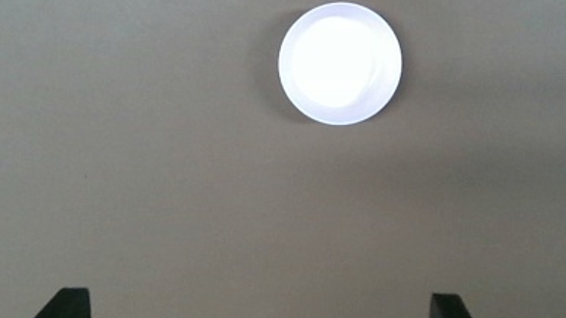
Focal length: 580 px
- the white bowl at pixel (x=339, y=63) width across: 0.126 m.
